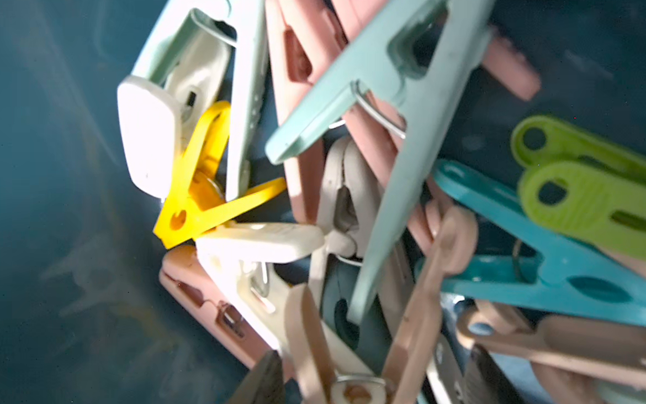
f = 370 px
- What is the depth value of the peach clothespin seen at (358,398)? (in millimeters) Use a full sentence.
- The peach clothespin seen at (358,398) is at a depth of 95 mm.
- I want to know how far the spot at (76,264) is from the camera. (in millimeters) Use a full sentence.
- Measured from the camera, the spot at (76,264) is 132 mm away.
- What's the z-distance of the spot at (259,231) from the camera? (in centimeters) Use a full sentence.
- In camera coordinates, the spot at (259,231) has a depth of 10.7 cm.
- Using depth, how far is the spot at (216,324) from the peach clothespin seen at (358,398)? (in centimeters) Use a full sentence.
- As the crow flies, the spot at (216,324) to the peach clothespin seen at (358,398) is 6.2 cm.
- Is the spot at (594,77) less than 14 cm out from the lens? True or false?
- true
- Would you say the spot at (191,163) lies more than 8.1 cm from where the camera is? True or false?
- true
